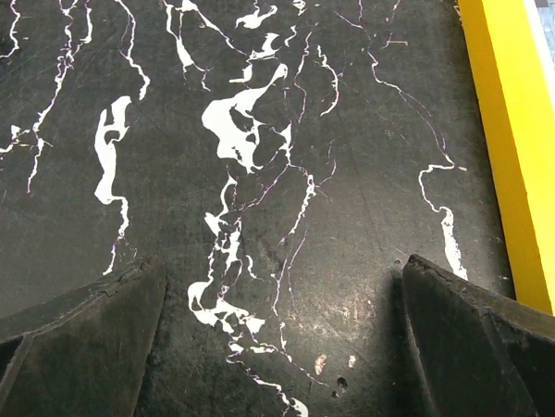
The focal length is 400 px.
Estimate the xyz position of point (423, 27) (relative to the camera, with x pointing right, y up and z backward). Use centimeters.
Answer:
(7.4, 9.2, -20.1)

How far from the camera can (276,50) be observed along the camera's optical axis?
195 mm

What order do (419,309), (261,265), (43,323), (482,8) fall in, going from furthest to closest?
(482,8), (261,265), (419,309), (43,323)

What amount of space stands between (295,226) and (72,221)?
0.293ft

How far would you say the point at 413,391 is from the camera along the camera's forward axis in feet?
0.457

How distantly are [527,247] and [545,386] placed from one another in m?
0.095

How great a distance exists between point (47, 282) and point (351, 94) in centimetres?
15.0

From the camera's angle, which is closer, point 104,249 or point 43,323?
point 43,323

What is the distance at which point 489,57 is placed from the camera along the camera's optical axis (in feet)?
0.579

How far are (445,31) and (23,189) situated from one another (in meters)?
0.210

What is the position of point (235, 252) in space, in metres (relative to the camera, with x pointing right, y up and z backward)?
(-0.016, -0.017, -0.157)

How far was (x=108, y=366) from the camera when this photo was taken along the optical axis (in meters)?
0.104

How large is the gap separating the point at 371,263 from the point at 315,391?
0.052 meters

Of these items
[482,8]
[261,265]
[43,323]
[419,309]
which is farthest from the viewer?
[482,8]

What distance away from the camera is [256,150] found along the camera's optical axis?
17.4 cm

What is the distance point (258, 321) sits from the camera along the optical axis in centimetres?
14.8

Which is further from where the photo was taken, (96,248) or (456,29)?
(456,29)

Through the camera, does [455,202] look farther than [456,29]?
No

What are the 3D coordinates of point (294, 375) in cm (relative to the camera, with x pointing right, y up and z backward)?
(0.6, -5.9, -14.1)

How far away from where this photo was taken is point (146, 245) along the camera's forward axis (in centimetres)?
15.8

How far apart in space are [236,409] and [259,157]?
0.098 meters

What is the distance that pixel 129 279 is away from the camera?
11.8 centimetres

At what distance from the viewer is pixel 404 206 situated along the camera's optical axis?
0.542 feet
